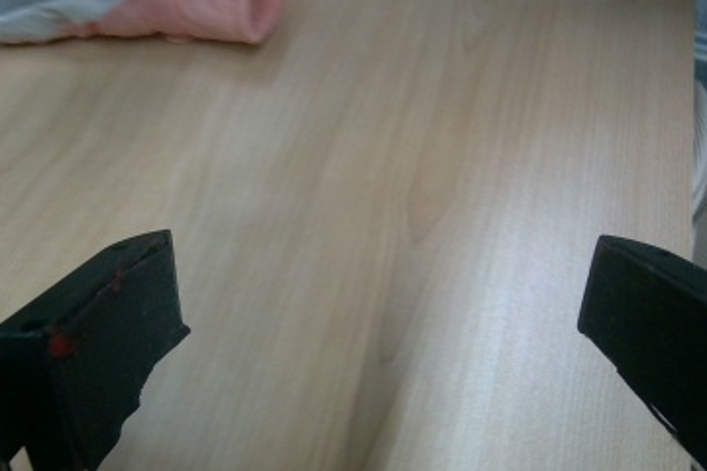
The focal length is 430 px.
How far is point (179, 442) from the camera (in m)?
0.172
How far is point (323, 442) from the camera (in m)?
0.170
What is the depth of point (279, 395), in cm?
17.7
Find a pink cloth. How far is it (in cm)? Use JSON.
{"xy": [224, 20], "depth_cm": 22.5}
